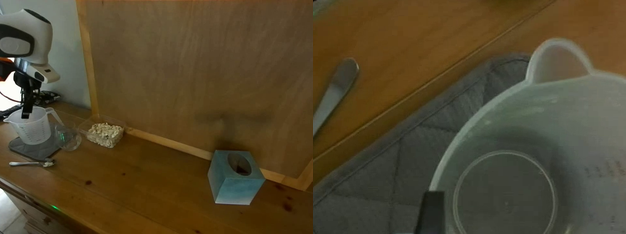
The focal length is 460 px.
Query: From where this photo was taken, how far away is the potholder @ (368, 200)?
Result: ~30.0 centimetres
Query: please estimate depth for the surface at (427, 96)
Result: ~32.0 centimetres
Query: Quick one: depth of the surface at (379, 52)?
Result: ~32.0 centimetres
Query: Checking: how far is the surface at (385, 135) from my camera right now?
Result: ~30.9 centimetres
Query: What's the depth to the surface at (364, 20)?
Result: ~32.2 centimetres
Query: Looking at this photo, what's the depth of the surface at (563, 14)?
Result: ~34.6 centimetres
